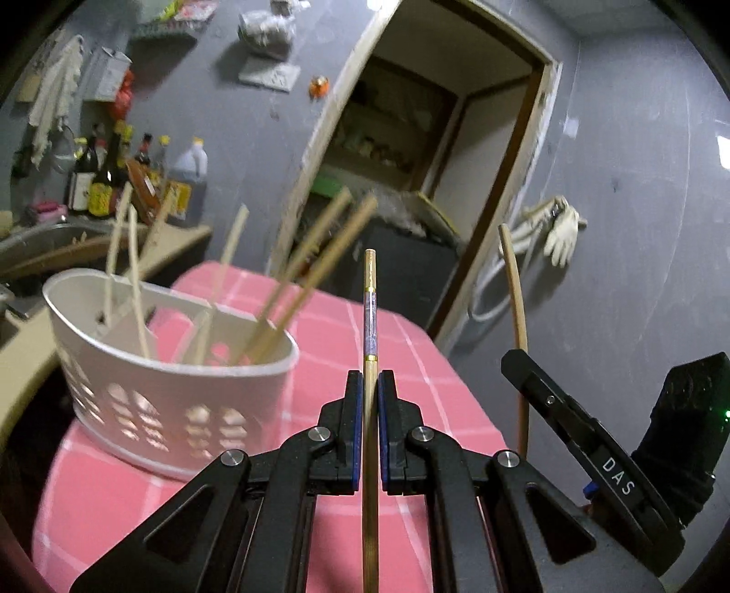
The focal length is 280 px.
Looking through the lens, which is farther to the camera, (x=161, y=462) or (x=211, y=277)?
(x=211, y=277)

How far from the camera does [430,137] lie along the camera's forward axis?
1.855 metres

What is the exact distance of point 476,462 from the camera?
0.069m

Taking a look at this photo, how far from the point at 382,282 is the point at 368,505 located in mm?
1278

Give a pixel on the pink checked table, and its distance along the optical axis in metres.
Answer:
[402,365], 0.440 metres

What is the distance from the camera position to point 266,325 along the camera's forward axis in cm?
17.1

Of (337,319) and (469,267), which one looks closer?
(337,319)

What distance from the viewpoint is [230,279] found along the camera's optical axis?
45.9 cm

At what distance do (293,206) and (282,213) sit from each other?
3.8 cm

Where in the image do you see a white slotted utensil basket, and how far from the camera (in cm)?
(173, 392), 12.1 cm

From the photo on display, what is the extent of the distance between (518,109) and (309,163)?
1.256 metres

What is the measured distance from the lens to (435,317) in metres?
1.205

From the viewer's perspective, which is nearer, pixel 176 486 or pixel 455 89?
pixel 176 486

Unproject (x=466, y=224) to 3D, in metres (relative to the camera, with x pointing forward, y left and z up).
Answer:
(1.415, -0.545, 0.456)

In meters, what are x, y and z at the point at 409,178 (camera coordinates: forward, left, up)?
(2.041, -0.337, 1.033)

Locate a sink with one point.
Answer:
(41, 246)

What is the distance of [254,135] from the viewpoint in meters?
0.657

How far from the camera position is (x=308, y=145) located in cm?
71.2

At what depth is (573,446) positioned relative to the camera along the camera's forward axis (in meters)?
0.082

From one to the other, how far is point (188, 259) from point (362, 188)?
159.0 centimetres
